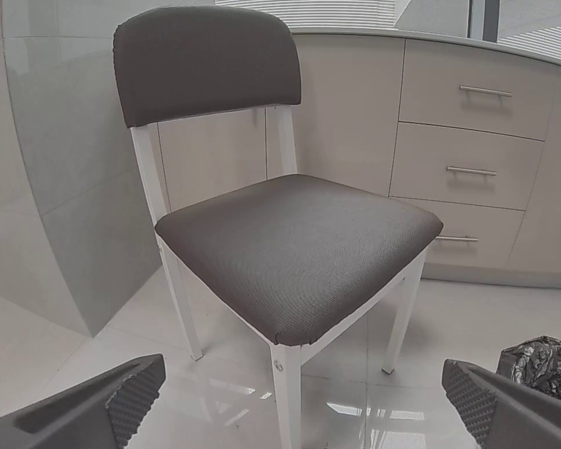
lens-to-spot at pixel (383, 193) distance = 866 millimetres
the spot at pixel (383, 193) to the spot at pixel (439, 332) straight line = 455 millimetres
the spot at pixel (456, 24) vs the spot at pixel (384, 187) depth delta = 140 millimetres
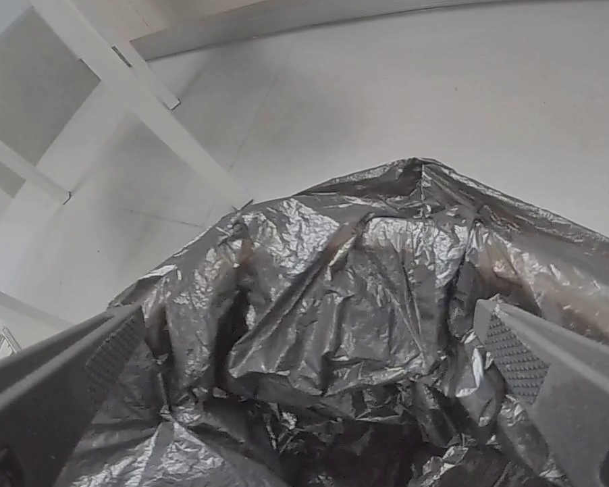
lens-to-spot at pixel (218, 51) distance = 739 millimetres
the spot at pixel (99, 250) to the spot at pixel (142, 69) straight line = 364 millimetres
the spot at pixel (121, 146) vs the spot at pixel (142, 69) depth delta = 108 millimetres
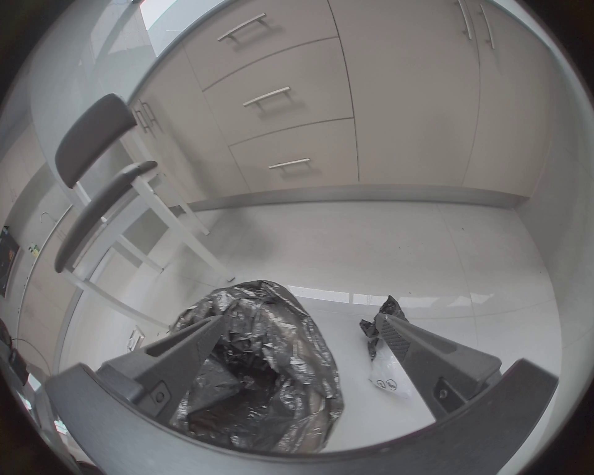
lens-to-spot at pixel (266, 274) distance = 518 millimetres
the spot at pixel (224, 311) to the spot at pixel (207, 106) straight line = 636 millimetres
